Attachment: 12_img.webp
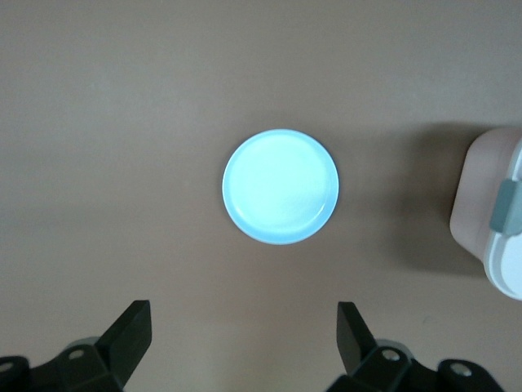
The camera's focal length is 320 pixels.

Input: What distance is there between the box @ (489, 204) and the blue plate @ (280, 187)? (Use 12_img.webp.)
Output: approximately 11.5 inches
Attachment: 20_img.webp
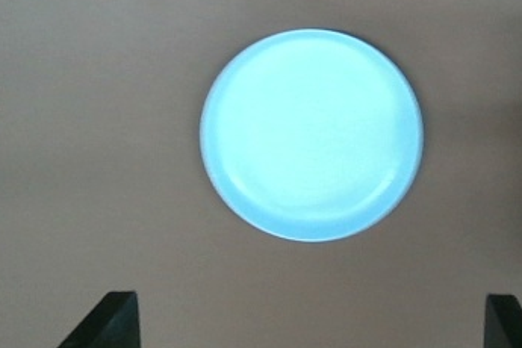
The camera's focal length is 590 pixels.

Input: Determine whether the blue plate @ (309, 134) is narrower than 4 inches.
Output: no
